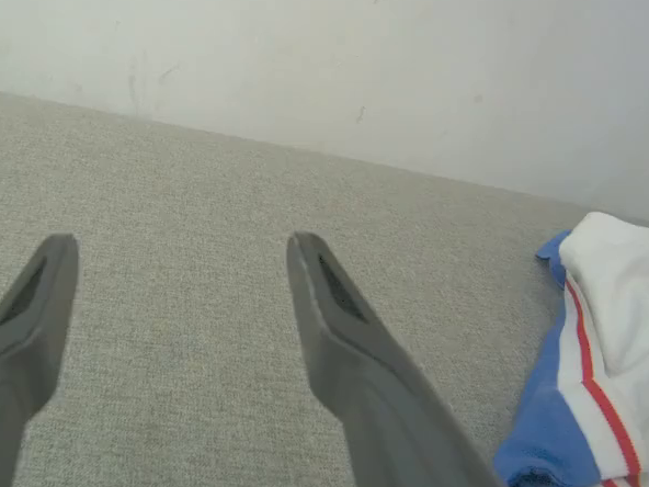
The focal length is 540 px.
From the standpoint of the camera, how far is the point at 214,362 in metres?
0.240

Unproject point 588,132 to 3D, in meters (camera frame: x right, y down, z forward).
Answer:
(0.312, -0.135, 0.717)

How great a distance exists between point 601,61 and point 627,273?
45.1cm

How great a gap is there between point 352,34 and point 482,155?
0.764 ft

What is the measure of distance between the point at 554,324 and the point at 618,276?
4.6cm

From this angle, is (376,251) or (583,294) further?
(376,251)

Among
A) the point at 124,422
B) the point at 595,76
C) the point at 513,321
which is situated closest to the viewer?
the point at 124,422

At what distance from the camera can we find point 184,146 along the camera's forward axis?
414 mm

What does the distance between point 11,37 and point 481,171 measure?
0.575 metres

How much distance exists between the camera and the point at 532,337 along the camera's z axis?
1.094ft

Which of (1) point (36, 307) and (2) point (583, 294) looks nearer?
(1) point (36, 307)

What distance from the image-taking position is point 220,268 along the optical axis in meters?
0.291

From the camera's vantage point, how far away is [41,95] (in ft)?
1.806

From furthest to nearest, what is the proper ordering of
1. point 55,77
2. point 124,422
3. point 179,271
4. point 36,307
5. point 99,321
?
point 55,77 → point 179,271 → point 99,321 → point 124,422 → point 36,307

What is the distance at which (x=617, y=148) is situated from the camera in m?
0.740

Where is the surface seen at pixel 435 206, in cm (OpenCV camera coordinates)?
(8.4, -2.9, 44.6)

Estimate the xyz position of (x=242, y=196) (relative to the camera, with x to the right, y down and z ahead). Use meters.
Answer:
(-0.055, -0.031, 0.364)

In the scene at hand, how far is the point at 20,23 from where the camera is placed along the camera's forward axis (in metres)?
0.499

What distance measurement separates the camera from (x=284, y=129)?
635mm

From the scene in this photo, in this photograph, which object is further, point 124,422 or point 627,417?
point 627,417

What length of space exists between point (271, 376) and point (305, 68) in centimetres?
43.1

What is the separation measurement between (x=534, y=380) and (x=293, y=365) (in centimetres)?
11.6

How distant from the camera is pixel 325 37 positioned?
0.579 m
